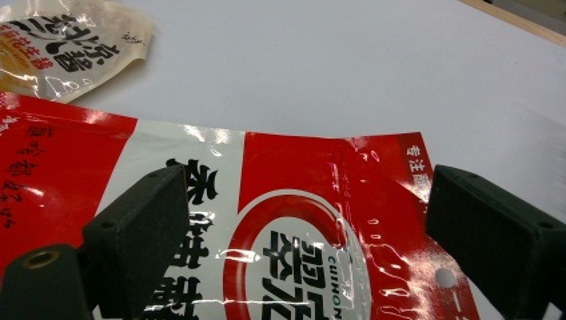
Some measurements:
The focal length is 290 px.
Would the spot at [95, 164] be more than 20 cm from the camera in this shot? No
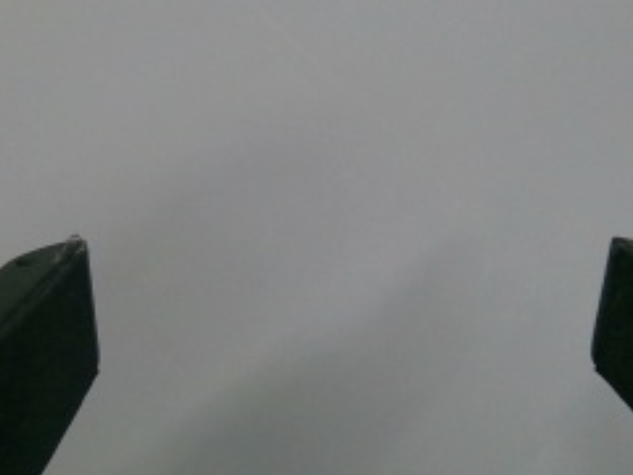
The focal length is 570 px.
Would the spot at [19, 397] be more than 3 cm from the camera in this shot? Yes
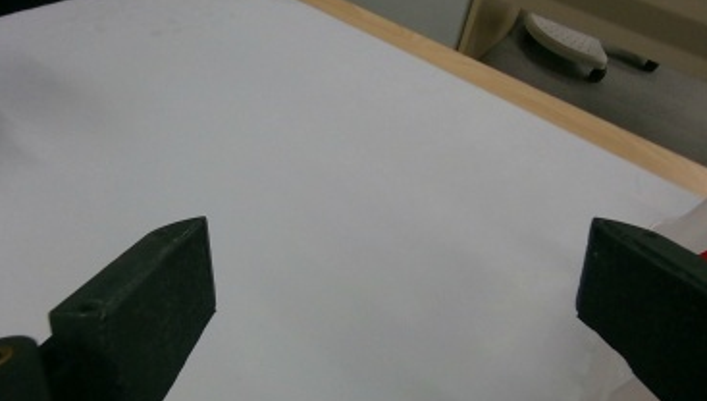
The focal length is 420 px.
Would the spot at [218, 351] be more than 50 cm from the camera in this shot? No
